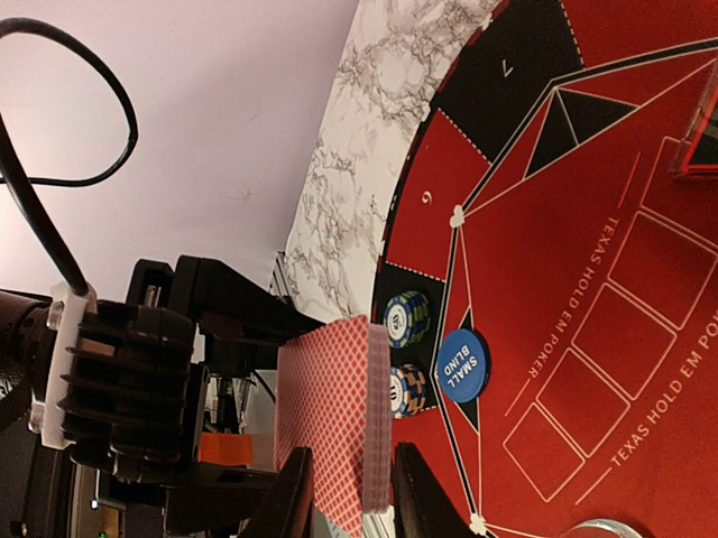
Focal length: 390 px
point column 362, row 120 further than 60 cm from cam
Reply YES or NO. NO
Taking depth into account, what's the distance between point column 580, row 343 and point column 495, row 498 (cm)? roughly 10.8 cm
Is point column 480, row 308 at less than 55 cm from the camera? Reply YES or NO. YES
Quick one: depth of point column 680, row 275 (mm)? roughly 120 mm
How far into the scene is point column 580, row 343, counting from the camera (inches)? roughly 6.5 in
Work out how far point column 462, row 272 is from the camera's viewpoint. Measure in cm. roughly 25.3 cm
